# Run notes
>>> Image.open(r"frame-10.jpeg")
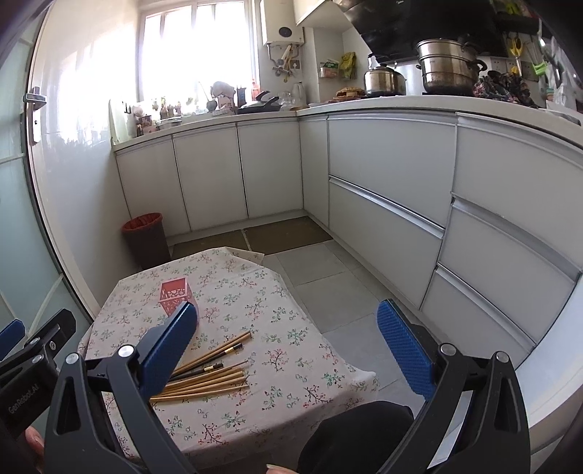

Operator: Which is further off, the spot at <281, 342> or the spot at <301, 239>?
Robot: The spot at <301, 239>
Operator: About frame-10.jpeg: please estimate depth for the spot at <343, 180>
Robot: 1.028 m
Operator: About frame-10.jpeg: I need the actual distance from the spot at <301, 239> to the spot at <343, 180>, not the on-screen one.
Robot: 0.491 m
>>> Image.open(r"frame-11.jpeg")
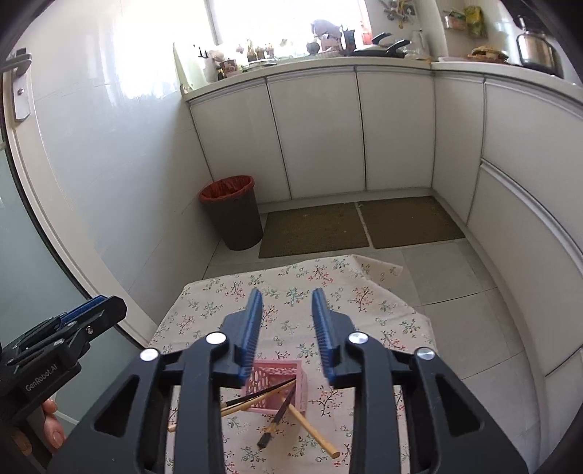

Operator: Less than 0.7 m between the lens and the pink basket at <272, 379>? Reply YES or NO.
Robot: YES
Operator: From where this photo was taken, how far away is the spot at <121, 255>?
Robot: 0.524 m
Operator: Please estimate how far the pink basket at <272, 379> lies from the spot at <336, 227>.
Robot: 0.856 m
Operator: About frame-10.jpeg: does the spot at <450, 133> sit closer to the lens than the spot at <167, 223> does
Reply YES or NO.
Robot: YES
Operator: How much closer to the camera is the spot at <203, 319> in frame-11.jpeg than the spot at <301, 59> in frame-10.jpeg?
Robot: 1.035 m
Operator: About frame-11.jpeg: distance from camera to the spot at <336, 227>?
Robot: 1.076 m
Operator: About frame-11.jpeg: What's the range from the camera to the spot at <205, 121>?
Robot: 0.939 m
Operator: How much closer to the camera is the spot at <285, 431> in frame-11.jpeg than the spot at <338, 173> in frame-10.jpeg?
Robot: 0.795 m
